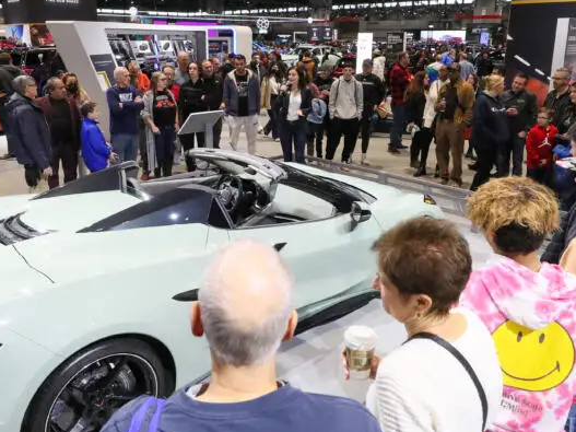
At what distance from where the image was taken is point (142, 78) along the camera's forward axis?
8.23m

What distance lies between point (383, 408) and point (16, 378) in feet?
5.24

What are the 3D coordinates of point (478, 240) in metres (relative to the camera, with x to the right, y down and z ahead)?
(1.86, 0.23, 5.18)

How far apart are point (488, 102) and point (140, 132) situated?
4576mm

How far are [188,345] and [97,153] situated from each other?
3.53 meters

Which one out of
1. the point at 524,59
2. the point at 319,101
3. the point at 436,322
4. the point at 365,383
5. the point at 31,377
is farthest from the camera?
the point at 524,59

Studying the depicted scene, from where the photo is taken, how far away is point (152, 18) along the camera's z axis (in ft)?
76.2

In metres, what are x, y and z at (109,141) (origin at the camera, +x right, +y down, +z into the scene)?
(-2.31, -0.98, 7.17)

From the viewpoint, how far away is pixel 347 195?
3.64 m

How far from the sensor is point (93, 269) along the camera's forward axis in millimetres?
2416

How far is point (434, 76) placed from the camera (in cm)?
1062

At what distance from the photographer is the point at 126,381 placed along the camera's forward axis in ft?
8.31

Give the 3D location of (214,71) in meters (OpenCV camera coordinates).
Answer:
(-1.07, -2.13, 7.98)

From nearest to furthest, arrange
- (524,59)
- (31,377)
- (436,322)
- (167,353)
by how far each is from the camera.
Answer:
(436,322) → (31,377) → (167,353) → (524,59)

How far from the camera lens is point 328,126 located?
25.7 feet

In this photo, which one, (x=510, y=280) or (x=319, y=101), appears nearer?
(x=510, y=280)

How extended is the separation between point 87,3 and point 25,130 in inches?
607

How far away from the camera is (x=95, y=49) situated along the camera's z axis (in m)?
8.85

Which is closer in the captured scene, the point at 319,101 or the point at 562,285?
the point at 562,285

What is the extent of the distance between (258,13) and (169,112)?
60762 millimetres

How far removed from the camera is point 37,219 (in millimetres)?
2962

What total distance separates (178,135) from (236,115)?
1271 mm

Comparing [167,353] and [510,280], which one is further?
[167,353]
